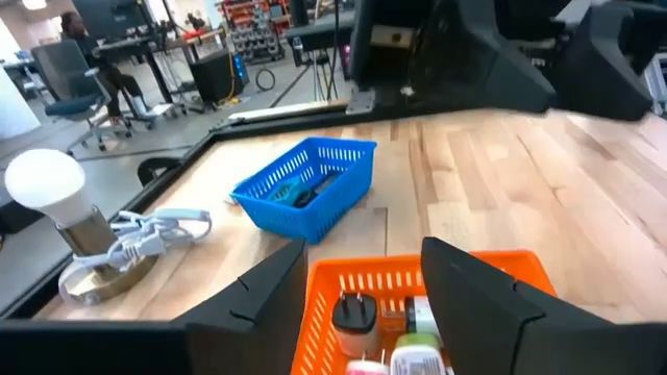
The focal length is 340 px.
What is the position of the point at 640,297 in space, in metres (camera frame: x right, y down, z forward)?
(0.214, 0.075, 0.236)

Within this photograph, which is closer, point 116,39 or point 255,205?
point 255,205

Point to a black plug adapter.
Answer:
(354, 314)

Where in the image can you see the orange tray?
(417, 286)

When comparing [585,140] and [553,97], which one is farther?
[585,140]

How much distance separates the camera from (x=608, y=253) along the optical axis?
0.27m

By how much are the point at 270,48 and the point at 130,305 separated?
17.918 ft

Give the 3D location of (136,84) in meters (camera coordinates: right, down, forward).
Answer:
(-2.443, -1.291, 4.076)

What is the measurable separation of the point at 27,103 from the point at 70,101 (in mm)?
1864

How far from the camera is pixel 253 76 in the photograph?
5.02m

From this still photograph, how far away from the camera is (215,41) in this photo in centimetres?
475.2

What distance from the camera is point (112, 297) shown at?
1.132ft

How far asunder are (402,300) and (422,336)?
0.04 meters

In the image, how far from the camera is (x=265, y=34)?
16.672 ft

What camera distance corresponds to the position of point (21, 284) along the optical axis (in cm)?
193.0

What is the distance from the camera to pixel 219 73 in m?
4.21

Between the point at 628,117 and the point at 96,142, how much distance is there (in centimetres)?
494.9

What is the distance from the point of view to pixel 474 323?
7.3cm

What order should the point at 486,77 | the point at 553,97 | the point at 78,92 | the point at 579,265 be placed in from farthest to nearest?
the point at 78,92 → the point at 579,265 → the point at 486,77 → the point at 553,97
